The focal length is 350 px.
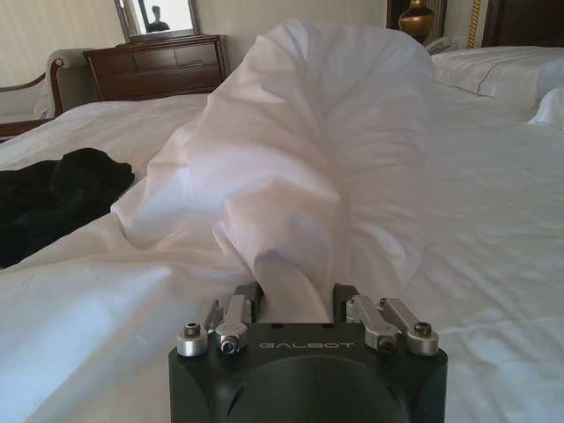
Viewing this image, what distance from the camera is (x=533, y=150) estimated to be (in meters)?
0.707

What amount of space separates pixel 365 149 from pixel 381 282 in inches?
8.47

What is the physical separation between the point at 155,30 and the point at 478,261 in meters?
3.620

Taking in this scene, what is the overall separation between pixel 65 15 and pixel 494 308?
4.049 meters

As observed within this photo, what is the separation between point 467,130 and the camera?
0.865 metres

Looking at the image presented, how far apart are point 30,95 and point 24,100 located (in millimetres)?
88

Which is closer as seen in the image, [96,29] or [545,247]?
[545,247]

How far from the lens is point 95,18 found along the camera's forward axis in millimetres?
3178

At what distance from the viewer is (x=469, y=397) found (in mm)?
275

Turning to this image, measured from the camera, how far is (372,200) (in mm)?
388

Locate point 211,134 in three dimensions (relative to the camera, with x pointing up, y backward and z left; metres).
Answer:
(0.067, -0.289, 0.056)

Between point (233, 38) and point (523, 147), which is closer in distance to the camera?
point (523, 147)

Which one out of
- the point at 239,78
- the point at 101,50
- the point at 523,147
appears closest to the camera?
the point at 239,78

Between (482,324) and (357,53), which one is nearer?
(482,324)

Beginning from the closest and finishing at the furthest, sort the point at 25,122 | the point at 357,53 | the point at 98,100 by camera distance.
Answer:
the point at 357,53 < the point at 25,122 < the point at 98,100

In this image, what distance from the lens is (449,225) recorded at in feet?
1.606

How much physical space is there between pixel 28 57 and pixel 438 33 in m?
3.635

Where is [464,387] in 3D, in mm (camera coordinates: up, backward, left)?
(-143, -281, -154)

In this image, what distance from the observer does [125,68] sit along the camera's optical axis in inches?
116.22

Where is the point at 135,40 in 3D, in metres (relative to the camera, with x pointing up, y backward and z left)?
(1.650, -3.242, 1.345)

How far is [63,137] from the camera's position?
3.293ft

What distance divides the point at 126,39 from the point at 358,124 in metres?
3.455

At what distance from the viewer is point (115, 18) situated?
10.449 ft
